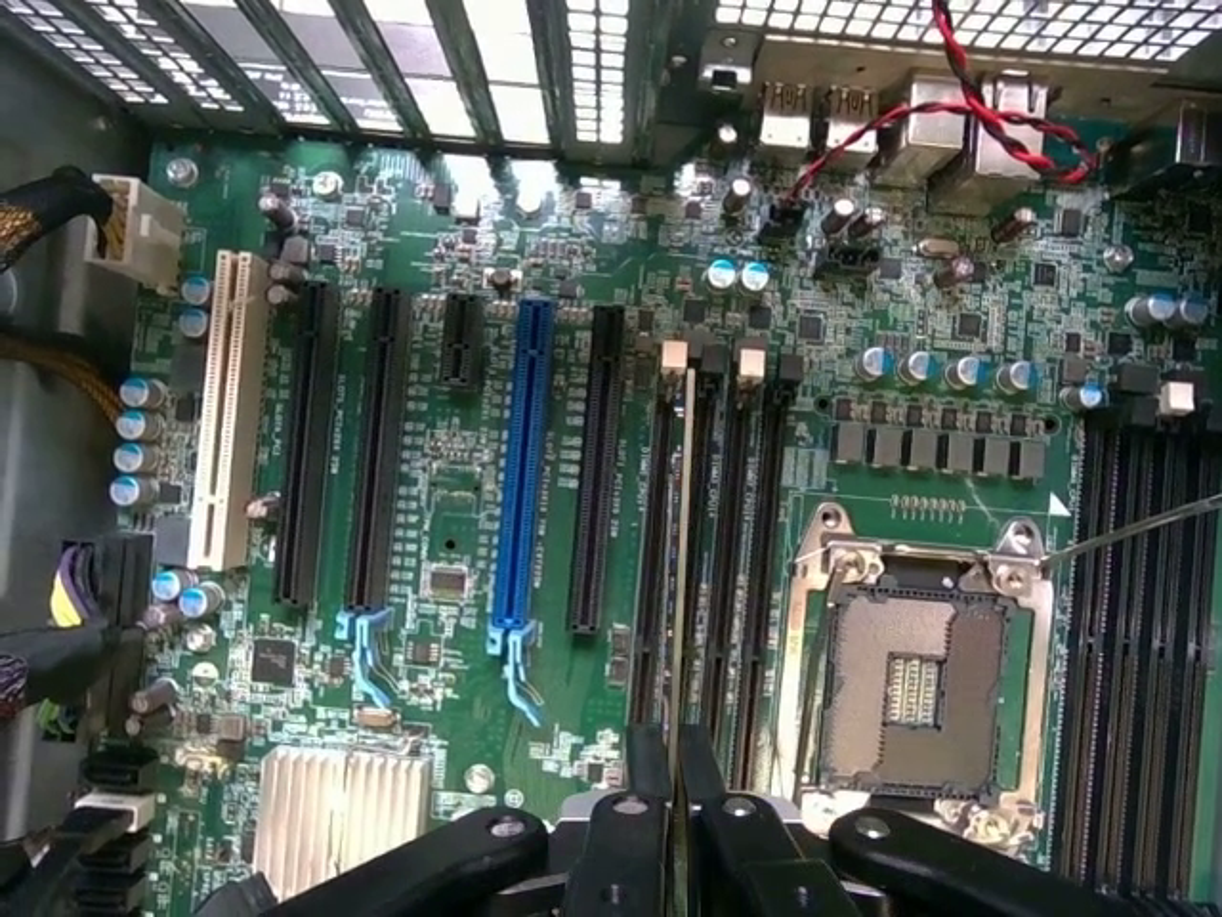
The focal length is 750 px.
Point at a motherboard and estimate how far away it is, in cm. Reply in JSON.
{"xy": [520, 459], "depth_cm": 20.7}
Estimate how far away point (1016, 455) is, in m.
0.213
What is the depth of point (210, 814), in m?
0.213
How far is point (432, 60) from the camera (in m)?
0.173
